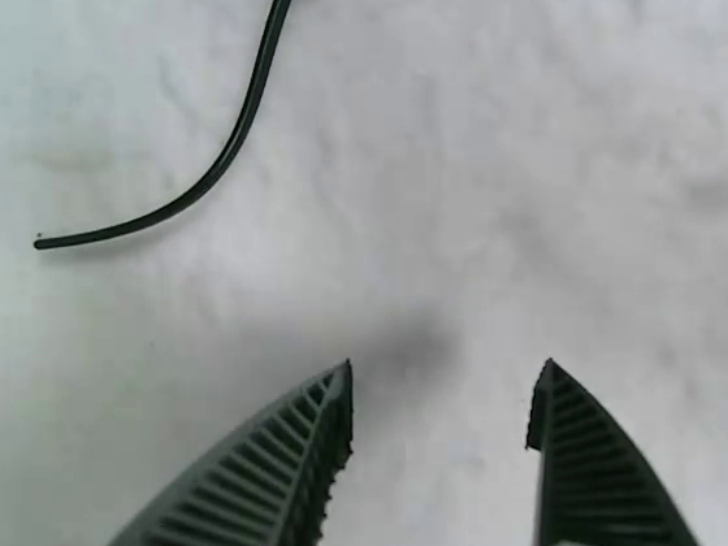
Query: Compute the depth of the spot at pixel [651, 181] in camera coordinates. Report lengths in cm. A rough figure will do.
Result: 13 cm
Query: Estimate how far from the lens the spot at pixel [567, 300] is. Report lengths in cm. A rough figure will do.
Result: 14 cm
Query: Depth comparison between the spot at pixel [126, 219] and the spot at pixel [698, 86]: which is farther?
Result: the spot at pixel [126, 219]
Query: Give me the range from the camera to the spot at pixel [299, 297]. Report lengths in cm. A rough figure will do.
Result: 15 cm
Query: If I drew a straight line from the spot at pixel [299, 297] to the spot at pixel [651, 181], how long would it be? Report lengths in cm. A rough figure will do.
Result: 9 cm
